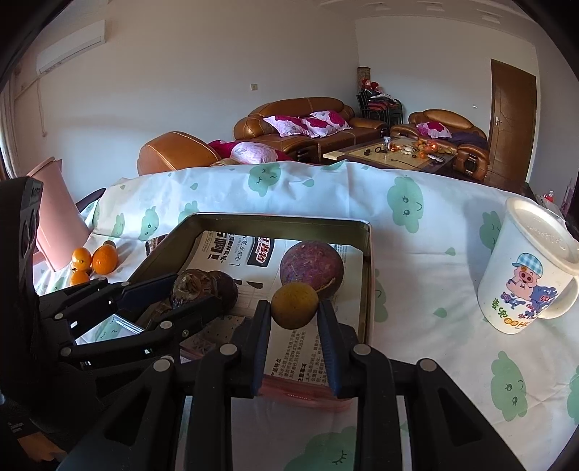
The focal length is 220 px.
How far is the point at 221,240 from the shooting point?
24.9 centimetres

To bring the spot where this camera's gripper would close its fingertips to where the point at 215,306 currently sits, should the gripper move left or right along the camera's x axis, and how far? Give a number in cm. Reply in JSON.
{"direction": "left", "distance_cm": 5.2}

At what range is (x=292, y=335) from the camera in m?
0.160

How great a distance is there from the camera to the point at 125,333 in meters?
0.164

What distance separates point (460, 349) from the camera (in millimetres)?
125

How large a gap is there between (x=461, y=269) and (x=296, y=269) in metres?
0.178

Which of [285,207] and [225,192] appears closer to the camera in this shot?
[285,207]

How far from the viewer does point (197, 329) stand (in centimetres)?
11.7

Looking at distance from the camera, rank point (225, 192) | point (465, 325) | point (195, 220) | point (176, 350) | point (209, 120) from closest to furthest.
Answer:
point (176, 350)
point (465, 325)
point (195, 220)
point (225, 192)
point (209, 120)

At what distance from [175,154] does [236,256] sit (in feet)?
3.743

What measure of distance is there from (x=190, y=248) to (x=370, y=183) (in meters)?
0.223

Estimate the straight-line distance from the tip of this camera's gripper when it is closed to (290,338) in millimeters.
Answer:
42

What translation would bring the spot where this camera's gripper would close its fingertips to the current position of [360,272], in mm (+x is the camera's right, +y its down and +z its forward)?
(62, -15, 69)

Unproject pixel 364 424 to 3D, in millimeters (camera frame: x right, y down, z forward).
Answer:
(19, 46, 43)

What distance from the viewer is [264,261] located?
0.743 feet

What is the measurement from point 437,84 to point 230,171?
422.8 cm

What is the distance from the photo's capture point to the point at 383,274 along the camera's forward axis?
0.656 feet

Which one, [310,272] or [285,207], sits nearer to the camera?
[310,272]

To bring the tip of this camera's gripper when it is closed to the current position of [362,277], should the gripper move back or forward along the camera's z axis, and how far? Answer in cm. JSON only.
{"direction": "forward", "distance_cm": 6.5}

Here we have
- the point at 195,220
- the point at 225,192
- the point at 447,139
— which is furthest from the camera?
the point at 447,139

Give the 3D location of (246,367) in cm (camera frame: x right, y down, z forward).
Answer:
(-1.6, 4.2, 7.0)

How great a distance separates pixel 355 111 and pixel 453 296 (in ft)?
14.214

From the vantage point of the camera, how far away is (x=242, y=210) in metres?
0.271

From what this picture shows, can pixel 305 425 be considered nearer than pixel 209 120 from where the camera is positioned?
Yes

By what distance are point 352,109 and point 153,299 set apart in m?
3.995

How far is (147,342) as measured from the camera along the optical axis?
0.270 feet

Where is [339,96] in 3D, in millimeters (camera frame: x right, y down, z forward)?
(840, -2684, 3170)
